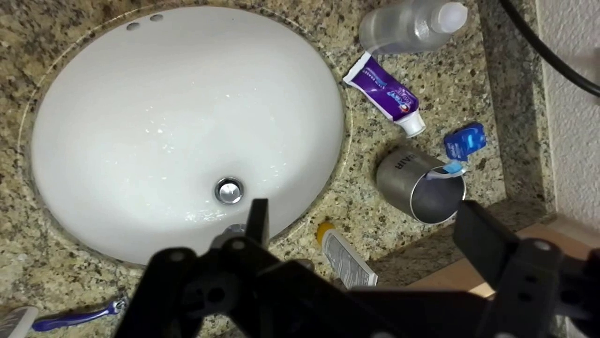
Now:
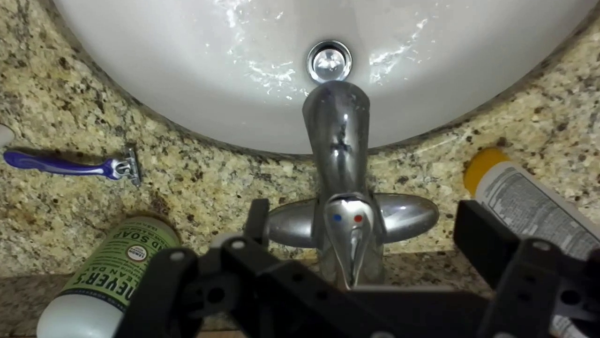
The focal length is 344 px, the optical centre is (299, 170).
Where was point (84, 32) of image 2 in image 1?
[79, 232]
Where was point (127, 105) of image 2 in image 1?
[115, 265]
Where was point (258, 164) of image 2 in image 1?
hidden
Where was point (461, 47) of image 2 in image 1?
[291, 179]
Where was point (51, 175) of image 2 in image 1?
[66, 328]
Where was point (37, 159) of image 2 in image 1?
[60, 320]
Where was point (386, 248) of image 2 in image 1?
hidden
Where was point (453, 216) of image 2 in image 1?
[322, 262]
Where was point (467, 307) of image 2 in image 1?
on the gripper
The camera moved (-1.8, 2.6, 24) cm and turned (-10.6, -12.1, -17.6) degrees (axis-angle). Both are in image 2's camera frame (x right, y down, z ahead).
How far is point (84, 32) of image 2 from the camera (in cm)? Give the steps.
Match in image 1: (79, 232)
Lens distortion: small
Corrected for the turn = (79, 232) rotated by (10.6, 12.1, 17.6) degrees = (171, 114)
Disparity in x = 171 - 84 = 87 px
Pixels from centre = 171 - 299 = -128 px
Depth = (focal length × move right - pixels from centre × move ahead) / disparity = (344 × (-1.8) - (-128) × 24) / 87 = (-619.2 - (-3072)) / 87 = 2452.8 / 87 = 28.2 cm
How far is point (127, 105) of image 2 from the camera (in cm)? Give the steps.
Match in image 1: (115, 265)
Lens distortion: small
Corrected for the turn = (115, 265) rotated by (10.6, 12.1, 17.6) degrees = (193, 152)
Disparity in x = 193 - 127 = 66 px
Pixels from centre = 193 - 299 = -106 px
Depth = (focal length × move right - pixels from centre × move ahead) / disparity = (344 × (-1.8) - (-106) × 24) / 66 = (-619.2 - (-2544)) / 66 = 1924.8 / 66 = 29.2 cm
